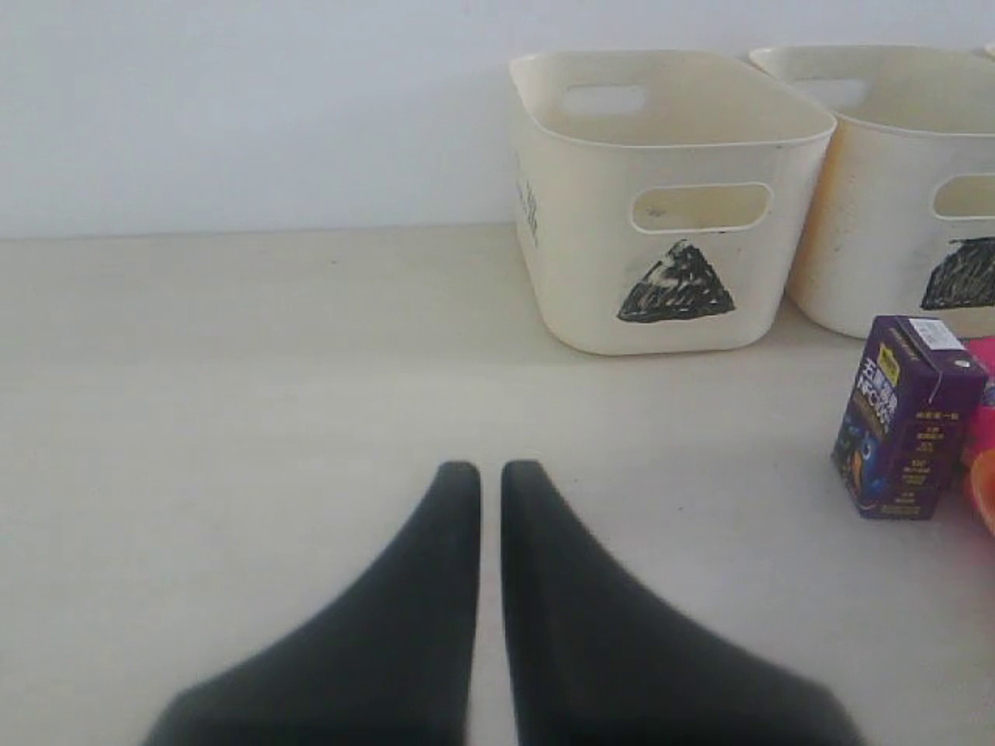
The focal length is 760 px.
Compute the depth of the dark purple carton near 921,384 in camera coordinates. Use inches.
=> ~13.0in
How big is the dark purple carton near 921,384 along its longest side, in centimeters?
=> ~9.9cm
